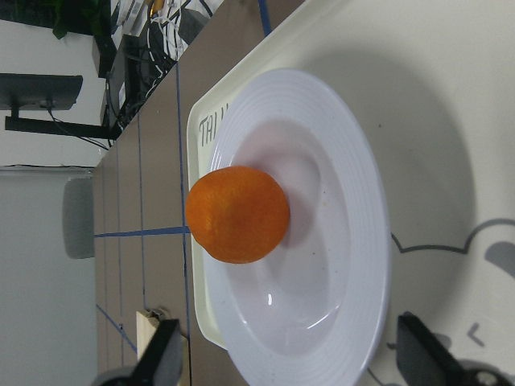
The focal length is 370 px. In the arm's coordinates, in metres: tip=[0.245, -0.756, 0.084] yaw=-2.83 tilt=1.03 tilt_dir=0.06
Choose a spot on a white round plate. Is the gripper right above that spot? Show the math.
White round plate: at (299, 313)
Where the gripper would land: (365, 313)
Offset right in the image: about -0.093 m
Offset up in the image: about -0.021 m
Image right, in the arm's axes = (cos(yaw), sin(yaw)) = (cos(-2.83), sin(-2.83)) = (-0.952, -0.307)
Image up, in the arm's axes = (-sin(yaw), cos(yaw)) = (0.307, -0.952)
Move = offset right * image right + offset up * image up = -0.093 * (-0.952, -0.307) + (-0.021) * (0.307, -0.952) = (0.082, 0.049) m
Target = tip + move = (0.245, -0.756) + (0.082, 0.049) = (0.327, -0.707) m
Length of the move = sqrt(0.082^2 + 0.049^2) = 0.096 m
Lined up (within 0.02 m)? 0.096 >= 0.02, so no
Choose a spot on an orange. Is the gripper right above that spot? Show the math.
Orange: at (236, 205)
Where the gripper would land: (365, 313)
Offset right in the image: about -0.091 m
Offset up in the image: about 0.059 m
Image right, in the arm's axes = (cos(yaw), sin(yaw)) = (cos(-2.83), sin(-2.83)) = (-0.952, -0.307)
Image up, in the arm's axes = (-sin(yaw), cos(yaw)) = (0.307, -0.952)
Move = offset right * image right + offset up * image up = -0.091 * (-0.952, -0.307) + 0.059 * (0.307, -0.952) = (0.105, -0.028) m
Target = tip + move = (0.245, -0.756) + (0.105, -0.028) = (0.350, -0.784) m
Length of the move = sqrt(0.105^2 + (-0.028)^2) = 0.109 m
Lined up (within 0.02 m)? 0.109 >= 0.02, so no
